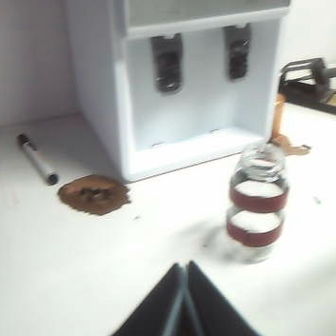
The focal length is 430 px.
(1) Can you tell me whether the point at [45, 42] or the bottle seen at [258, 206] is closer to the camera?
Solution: The bottle seen at [258, 206]
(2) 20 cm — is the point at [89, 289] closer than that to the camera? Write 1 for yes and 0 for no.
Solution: 0
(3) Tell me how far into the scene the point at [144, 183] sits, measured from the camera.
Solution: 25.5 in
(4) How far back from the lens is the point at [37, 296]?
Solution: 19.0 in
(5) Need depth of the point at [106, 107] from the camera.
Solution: 25.2 in
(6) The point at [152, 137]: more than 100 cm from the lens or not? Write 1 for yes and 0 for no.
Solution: 0
